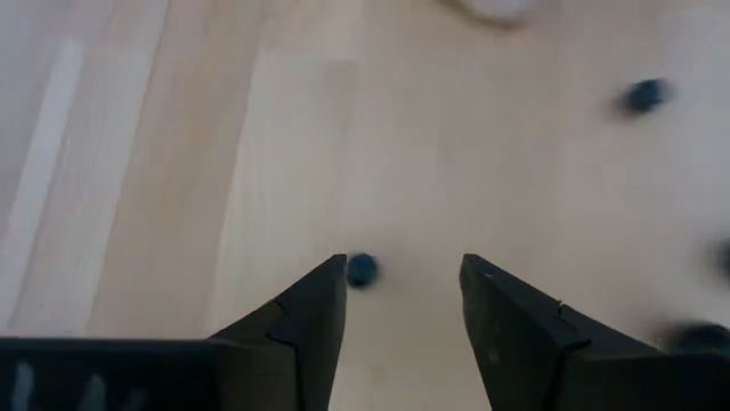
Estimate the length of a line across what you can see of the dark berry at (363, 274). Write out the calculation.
Physical span ~ 1.5 cm
Edges: (363, 252), (363, 289)
Span in the image = 289 - 252 = 37 px
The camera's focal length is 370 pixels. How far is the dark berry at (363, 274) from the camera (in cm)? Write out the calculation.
Distance from the camera = focal length * physical span / span in the image = 370 * 1.5 / 37 = 15.0 cm
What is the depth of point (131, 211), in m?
0.161
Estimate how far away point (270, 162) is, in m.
0.165
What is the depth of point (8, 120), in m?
0.169
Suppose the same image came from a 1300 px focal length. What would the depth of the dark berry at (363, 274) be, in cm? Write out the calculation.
Distance from the camera = focal length * physical span / span in the image = 1300 * 1.5 / 37 = 52.7 cm
